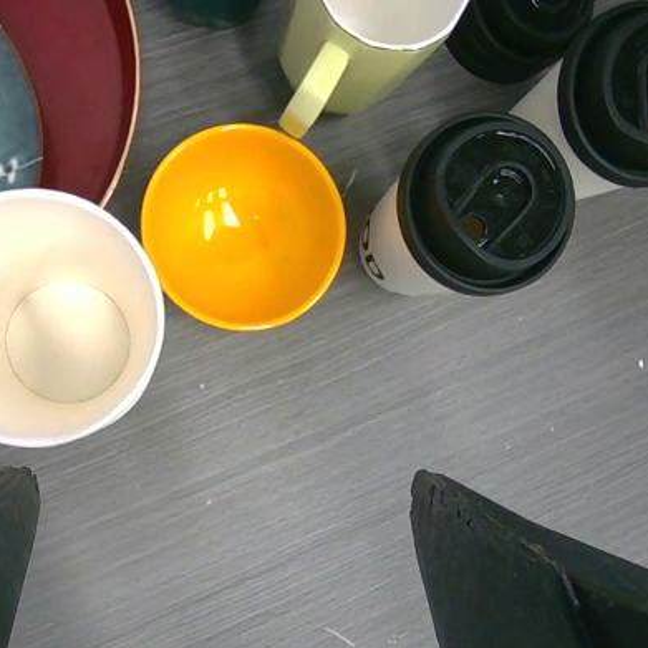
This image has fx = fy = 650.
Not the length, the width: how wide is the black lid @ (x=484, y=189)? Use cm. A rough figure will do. 8 centimetres
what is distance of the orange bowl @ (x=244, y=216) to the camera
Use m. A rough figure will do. 0.39 metres
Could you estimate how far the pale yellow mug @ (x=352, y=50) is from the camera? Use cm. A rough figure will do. 31 centimetres
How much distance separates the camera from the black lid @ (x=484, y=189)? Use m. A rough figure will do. 0.30 metres
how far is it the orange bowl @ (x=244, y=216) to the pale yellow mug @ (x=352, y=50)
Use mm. 110 millimetres
